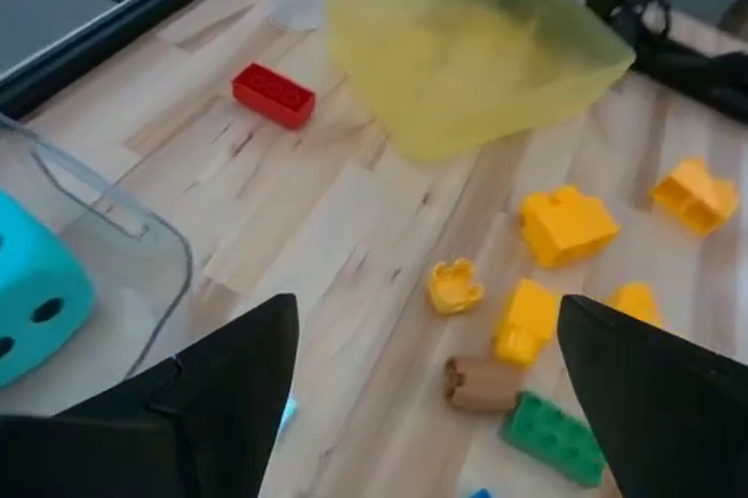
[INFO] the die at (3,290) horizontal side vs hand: left
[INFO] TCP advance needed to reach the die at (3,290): 10.2 cm
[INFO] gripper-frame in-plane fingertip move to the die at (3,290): 19.1 cm to the left, 4.4 cm down
